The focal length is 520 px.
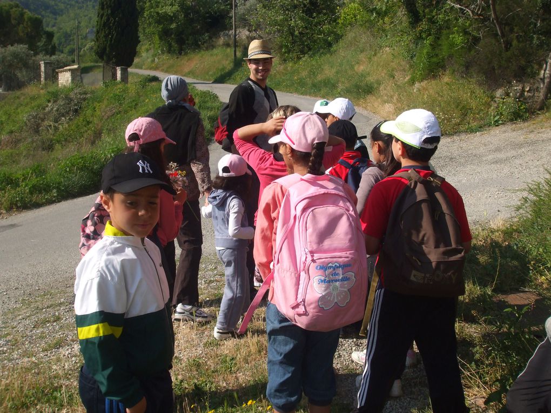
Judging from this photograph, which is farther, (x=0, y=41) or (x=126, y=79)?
(x=0, y=41)

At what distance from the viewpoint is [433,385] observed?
269 centimetres

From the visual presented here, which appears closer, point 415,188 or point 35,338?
point 415,188

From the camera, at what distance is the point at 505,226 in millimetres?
5980

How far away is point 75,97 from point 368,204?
29.6m

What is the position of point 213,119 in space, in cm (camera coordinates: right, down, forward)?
(-181, -252, 1514)

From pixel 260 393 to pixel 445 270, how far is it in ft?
5.03

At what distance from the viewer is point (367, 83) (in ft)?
64.0

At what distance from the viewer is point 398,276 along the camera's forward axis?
2594 mm

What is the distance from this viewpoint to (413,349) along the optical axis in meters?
3.73

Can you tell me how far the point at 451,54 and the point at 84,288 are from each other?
52.0ft

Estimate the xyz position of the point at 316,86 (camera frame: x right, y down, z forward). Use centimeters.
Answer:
(180, -530, 2312)

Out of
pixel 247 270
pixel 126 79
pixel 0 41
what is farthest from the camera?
pixel 0 41

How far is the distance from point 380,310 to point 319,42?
28.3m

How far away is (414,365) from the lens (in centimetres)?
360

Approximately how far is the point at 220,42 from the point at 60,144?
21037 millimetres

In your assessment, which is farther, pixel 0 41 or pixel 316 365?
pixel 0 41

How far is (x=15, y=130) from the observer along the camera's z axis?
92.0 feet

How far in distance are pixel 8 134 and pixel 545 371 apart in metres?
30.5

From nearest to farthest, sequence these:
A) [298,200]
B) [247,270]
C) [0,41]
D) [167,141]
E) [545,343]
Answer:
[545,343], [298,200], [167,141], [247,270], [0,41]

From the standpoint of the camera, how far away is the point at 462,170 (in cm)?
983

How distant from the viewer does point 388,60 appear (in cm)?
2027

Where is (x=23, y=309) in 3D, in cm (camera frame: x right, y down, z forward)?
(-260, 106, 539)
